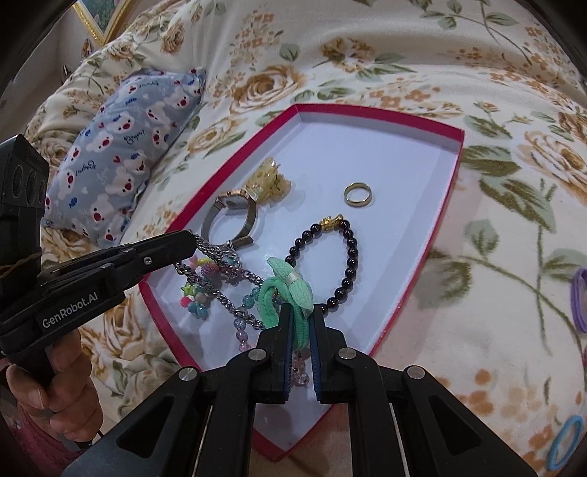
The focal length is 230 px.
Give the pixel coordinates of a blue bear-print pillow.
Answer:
(128, 146)

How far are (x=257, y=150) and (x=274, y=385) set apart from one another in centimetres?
23.0

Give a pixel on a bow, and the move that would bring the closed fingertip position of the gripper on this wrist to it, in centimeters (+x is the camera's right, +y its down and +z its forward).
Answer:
(286, 293), offset (-0.7, -1.3, -0.5)

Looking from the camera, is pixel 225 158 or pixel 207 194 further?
pixel 225 158

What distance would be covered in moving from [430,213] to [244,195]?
0.499ft

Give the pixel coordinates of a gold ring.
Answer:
(358, 193)

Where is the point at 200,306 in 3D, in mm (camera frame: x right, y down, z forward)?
(-75, 42, 160)

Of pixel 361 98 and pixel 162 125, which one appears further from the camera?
pixel 162 125

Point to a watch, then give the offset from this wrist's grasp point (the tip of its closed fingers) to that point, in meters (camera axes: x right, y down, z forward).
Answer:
(231,216), offset (-0.062, -0.069, 0.074)

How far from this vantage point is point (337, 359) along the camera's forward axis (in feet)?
0.24

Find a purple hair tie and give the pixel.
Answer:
[578, 301]

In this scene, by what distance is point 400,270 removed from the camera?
0.431ft

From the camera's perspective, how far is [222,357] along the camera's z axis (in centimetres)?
14.1

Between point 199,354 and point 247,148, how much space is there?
0.21m

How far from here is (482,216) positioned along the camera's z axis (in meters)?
0.13

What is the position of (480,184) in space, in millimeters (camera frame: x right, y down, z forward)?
(158, -59, 141)

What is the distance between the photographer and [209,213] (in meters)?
0.21

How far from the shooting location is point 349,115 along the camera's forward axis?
212 millimetres

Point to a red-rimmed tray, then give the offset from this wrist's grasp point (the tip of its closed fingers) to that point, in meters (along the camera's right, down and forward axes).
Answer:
(403, 201), offset (0.078, -0.074, 0.024)

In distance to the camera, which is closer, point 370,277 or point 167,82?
point 370,277

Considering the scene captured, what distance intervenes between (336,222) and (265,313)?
79 mm

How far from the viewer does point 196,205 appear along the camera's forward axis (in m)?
0.21

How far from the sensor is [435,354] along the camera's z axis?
98 mm
